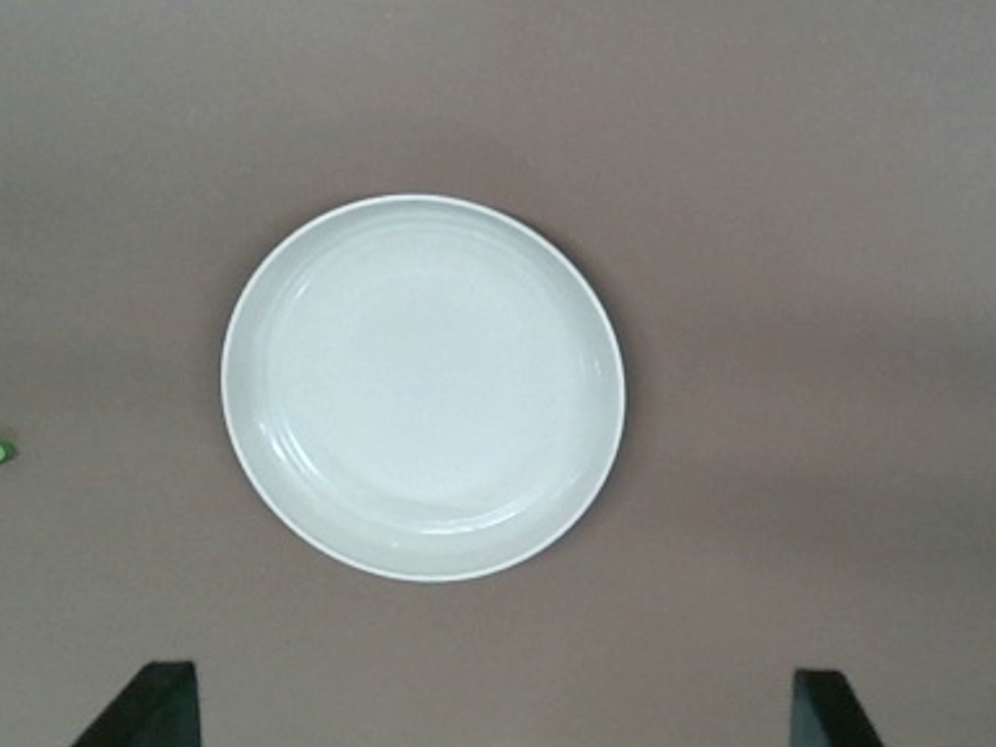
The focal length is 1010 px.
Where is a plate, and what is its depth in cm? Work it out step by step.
Position in the image: (422, 360)
Edges: (222, 387), (622, 387)
Apparent size = 622 - 222 = 400 px
True size ≈ 19.8 cm
Distance = focal length × true size / apparent size = 1010 × 19.8 / 400 = 50.0 cm
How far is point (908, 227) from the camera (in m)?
0.489
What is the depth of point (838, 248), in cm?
49.3
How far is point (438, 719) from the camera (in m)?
0.565
